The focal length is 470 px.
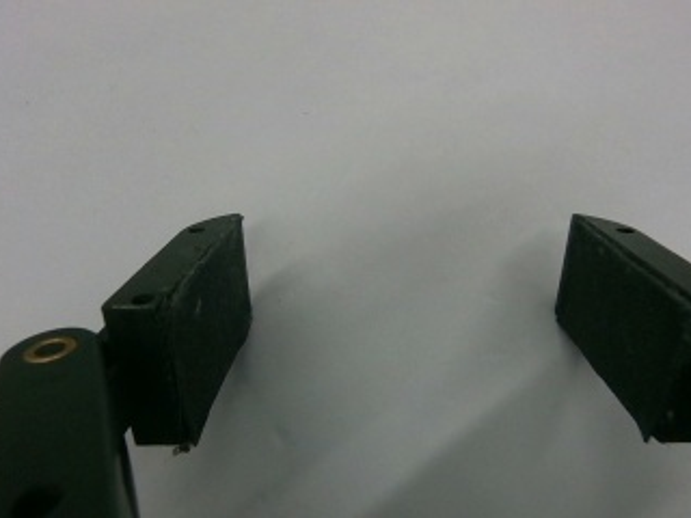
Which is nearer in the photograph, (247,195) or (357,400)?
(357,400)

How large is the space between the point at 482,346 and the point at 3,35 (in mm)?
166

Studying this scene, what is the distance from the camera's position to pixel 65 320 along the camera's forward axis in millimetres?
112

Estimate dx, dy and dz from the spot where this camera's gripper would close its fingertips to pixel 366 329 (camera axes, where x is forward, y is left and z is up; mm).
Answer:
(0, 7, -21)

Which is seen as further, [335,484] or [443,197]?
[443,197]

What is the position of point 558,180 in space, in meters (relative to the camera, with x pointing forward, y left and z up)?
(0.120, -0.056, 0.021)

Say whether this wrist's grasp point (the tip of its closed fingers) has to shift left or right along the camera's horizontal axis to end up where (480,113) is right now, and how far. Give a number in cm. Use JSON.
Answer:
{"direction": "right", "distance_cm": 2.7}

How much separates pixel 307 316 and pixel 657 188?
96mm

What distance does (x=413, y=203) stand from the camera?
0.390 feet

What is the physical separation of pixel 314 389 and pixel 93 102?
10.3cm

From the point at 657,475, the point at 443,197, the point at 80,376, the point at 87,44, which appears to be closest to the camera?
the point at 80,376

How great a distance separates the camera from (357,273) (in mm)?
113

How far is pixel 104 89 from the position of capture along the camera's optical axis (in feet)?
0.453

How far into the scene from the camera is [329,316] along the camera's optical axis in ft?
0.357

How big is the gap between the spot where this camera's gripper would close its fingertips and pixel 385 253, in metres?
0.008

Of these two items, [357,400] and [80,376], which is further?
[357,400]

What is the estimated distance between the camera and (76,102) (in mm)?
137

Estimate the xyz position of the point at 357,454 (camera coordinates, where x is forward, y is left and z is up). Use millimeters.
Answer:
(97, -3, -41)

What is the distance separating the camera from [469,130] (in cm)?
12.7

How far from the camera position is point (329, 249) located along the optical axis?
0.379ft

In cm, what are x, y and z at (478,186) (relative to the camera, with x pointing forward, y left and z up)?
(12.0, -3.5, 1.9)

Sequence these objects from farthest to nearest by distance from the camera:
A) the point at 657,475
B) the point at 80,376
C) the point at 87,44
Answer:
1. the point at 87,44
2. the point at 657,475
3. the point at 80,376

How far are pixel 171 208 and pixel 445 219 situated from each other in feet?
0.228

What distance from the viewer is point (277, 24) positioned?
145 mm

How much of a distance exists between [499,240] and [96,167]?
10.7 centimetres

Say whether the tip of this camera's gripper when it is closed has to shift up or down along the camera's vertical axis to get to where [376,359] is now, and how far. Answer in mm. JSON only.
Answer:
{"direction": "down", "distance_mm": 27}
